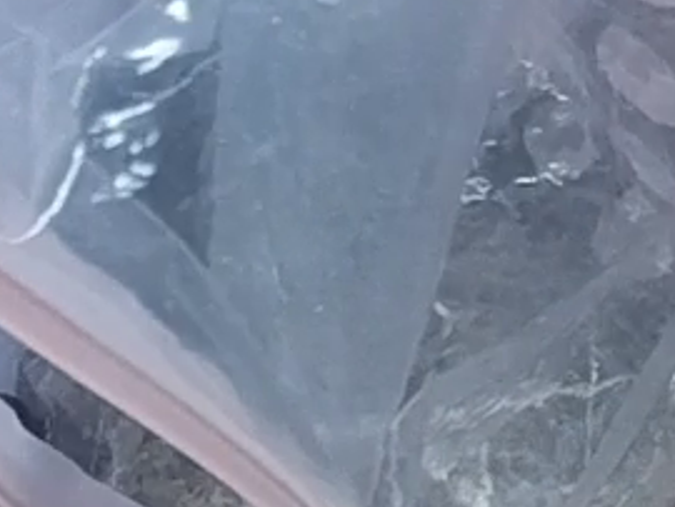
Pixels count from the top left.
In this image, the depth of the surface at (598, 420) is roughly 0.225 m.
The depth at the surface at (626, 295) is 0.232 m.
The vector from the surface at (611, 270) to the surface at (633, 380) has a length of 0.032 m.
The surface at (658, 368) is at a depth of 0.229 m.
The surface at (651, 470) lies at roughly 0.227 m from the camera.
In camera coordinates, the surface at (633, 380) has a depth of 0.228 m.
From the lens, the surface at (658, 328) is about 0.230 m away.
In this image, the depth of the surface at (611, 270) is roughly 0.233 m.
